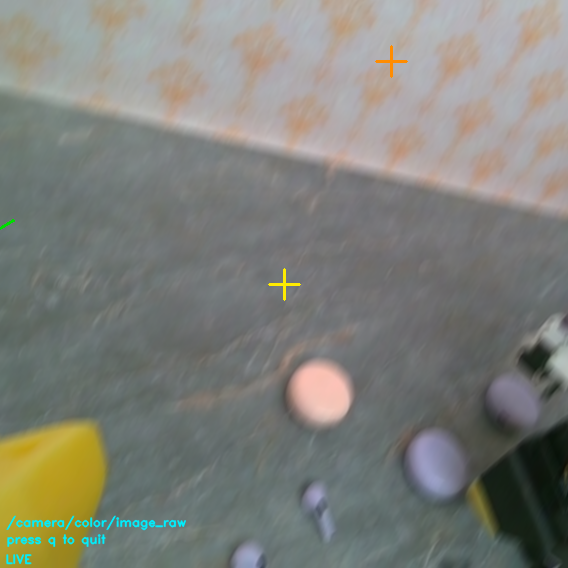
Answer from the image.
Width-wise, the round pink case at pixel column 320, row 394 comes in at 49 millimeters.
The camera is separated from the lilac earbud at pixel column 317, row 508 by 322 millimeters.
